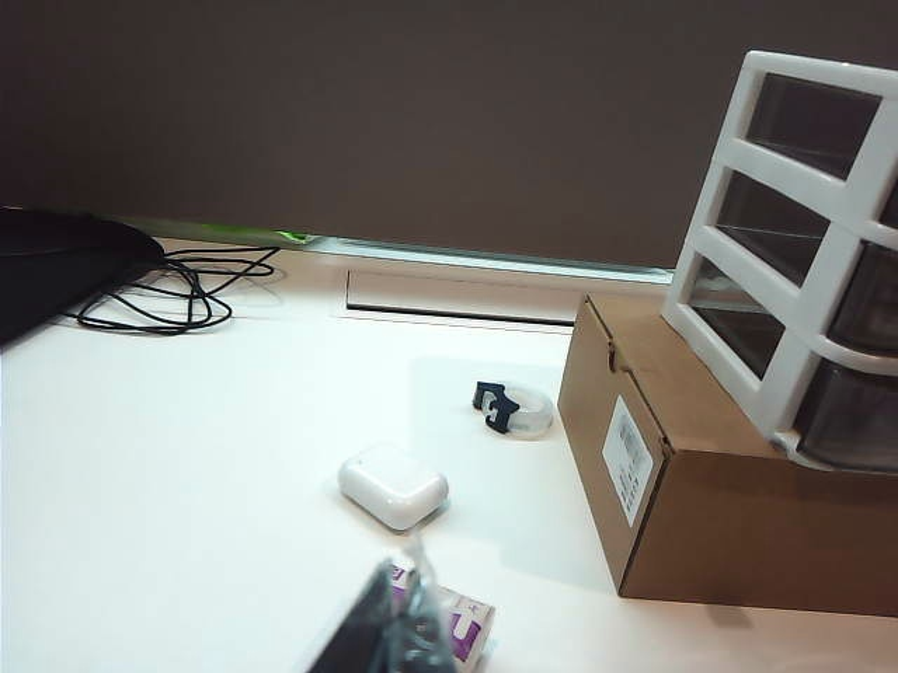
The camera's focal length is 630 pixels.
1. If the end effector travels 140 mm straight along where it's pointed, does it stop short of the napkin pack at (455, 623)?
no
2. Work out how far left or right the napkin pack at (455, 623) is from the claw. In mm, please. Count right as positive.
+6
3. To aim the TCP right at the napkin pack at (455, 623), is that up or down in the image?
down
